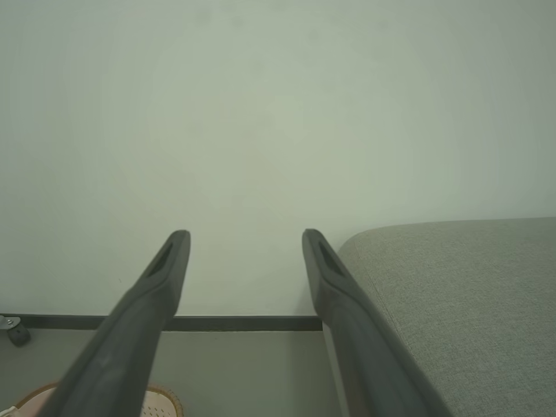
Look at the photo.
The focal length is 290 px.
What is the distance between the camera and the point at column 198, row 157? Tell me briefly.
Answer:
Around 0.531 meters.
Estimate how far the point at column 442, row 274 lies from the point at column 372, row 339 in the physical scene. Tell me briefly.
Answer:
Straight line: 0.351 meters.
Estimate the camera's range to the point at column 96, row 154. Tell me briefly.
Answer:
Around 0.529 meters.
